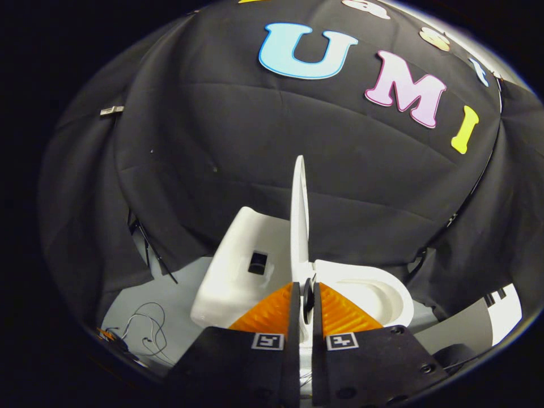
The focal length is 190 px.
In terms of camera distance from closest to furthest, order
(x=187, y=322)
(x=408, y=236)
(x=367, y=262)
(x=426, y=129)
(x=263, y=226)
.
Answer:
(x=263, y=226), (x=426, y=129), (x=187, y=322), (x=408, y=236), (x=367, y=262)

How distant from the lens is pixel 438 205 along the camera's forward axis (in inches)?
28.45

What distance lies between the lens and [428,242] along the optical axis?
891mm

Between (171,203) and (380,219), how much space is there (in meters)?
0.99

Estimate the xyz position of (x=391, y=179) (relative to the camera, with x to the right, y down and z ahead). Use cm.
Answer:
(50.5, -12.9, 67.0)

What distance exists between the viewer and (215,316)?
0.23m

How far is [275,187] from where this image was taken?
28.18 inches

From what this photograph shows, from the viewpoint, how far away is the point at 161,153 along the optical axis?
0.63m

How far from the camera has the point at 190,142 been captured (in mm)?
613

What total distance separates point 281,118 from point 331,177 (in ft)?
1.04

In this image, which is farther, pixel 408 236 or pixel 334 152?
pixel 408 236

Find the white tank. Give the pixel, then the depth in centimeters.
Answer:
(236, 266), 33.7 centimeters

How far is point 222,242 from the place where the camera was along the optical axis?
15.11 inches

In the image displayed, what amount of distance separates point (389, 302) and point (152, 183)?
1.11 meters

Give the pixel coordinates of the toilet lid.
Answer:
(299, 221)

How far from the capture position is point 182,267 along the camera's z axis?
88.9cm

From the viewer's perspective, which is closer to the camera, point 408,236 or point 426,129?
point 426,129

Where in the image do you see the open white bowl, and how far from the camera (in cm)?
[377,295], 54.8 cm

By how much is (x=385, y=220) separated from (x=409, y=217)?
15.8 cm

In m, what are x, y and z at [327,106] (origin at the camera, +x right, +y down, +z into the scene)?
(0.169, -0.384, 0.532)
